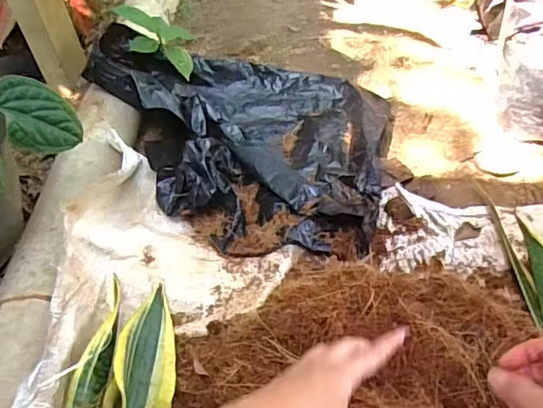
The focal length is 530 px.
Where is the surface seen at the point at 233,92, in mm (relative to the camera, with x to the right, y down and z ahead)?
(-59, -175, 832)

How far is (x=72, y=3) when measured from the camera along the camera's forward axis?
0.800 metres

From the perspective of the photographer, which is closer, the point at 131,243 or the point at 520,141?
the point at 131,243

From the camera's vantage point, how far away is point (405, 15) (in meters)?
1.049

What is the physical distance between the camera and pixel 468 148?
790 millimetres

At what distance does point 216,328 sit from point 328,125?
0.356 metres

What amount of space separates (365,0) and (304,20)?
6.12 inches

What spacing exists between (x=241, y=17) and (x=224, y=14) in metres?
0.036

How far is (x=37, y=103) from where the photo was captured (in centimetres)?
48.5

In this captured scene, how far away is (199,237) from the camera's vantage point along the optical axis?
68.4 centimetres

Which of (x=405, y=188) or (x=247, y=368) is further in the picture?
(x=405, y=188)

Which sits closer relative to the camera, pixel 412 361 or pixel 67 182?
pixel 412 361

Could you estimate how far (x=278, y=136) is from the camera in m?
0.791

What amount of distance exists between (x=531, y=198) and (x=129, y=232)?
21.04 inches

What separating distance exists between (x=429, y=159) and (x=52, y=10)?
0.560 meters

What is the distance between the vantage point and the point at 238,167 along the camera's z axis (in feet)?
2.359

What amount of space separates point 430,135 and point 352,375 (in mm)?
542

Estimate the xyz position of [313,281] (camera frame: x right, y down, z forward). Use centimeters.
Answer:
(4.7, 8.8, 59.7)

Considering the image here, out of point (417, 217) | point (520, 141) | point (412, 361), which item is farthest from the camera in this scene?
point (520, 141)

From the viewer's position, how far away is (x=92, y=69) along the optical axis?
0.714 meters

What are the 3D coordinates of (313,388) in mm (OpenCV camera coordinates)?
(27, 118, 339)

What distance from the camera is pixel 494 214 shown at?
2.237 feet

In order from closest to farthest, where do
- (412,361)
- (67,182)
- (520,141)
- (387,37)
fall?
(412,361)
(67,182)
(520,141)
(387,37)
